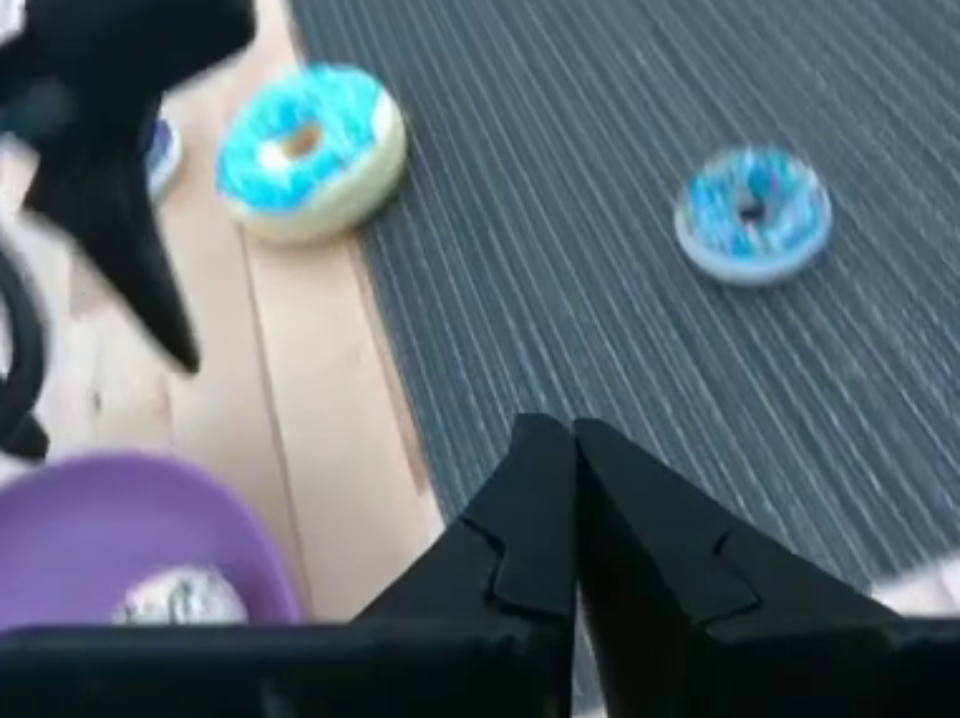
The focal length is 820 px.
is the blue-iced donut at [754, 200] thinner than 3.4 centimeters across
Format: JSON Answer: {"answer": false}
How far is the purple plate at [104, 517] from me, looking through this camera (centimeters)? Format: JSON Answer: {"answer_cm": 28.6}
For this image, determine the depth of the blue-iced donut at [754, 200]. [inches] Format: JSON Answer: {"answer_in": 10.6}
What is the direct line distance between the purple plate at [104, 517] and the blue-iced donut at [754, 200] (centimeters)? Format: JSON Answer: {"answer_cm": 24.8}
